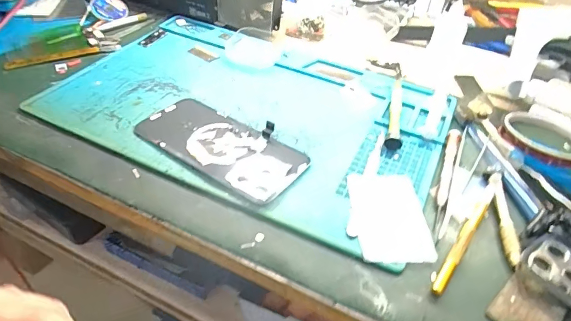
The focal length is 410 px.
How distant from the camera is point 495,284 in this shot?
28.6 centimetres

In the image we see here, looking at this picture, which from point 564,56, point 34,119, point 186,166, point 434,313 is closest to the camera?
point 434,313

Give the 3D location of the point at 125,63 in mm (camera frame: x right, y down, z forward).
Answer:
(-181, -110, 461)

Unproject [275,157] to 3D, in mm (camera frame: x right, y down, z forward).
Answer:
(-8, -3, 359)

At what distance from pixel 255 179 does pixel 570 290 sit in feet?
0.772

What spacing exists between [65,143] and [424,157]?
1.062 feet

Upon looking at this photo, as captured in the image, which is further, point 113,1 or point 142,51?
point 113,1

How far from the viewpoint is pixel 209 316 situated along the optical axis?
1.347ft

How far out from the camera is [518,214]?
322 millimetres

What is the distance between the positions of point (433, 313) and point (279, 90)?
0.867ft

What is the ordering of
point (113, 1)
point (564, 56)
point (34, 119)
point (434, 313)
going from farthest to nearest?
point (113, 1), point (564, 56), point (34, 119), point (434, 313)

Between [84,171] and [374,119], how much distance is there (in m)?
0.272

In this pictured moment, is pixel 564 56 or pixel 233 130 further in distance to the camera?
pixel 564 56

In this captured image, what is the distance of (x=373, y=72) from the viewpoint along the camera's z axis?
18.97 inches

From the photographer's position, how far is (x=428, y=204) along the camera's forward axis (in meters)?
0.335

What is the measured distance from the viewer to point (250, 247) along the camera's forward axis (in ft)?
0.972

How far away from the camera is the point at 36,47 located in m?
0.465

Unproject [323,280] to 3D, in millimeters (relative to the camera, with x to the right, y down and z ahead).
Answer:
(26, 82, 279)

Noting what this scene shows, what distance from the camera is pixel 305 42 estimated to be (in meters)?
0.529

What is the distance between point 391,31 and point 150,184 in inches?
14.14

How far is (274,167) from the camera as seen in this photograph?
35.2 cm

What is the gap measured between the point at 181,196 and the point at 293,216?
0.091 meters

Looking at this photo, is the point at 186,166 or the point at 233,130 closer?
the point at 186,166
